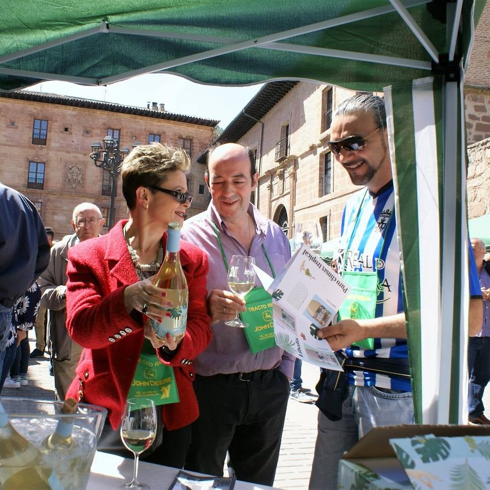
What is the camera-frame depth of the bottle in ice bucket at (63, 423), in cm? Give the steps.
Opposite edges: (75, 400), (51, 450)
True span across the line of sight ~ 10.8 cm
Span in pixels = sqrt((75 - 51)**2 + (450 - 400)**2) = 55 px
Focal length ~ 510 px
Depth = focal length * true span / span in pixels = 510 * 10.8 / 55 = 100.1 cm
